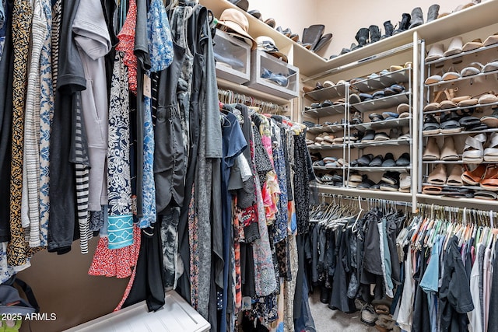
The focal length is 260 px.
the sandal near (474, 149) depth estimate (metres)	1.51
the hat on shelf near (236, 26) depth (from camera) (metres)	1.33
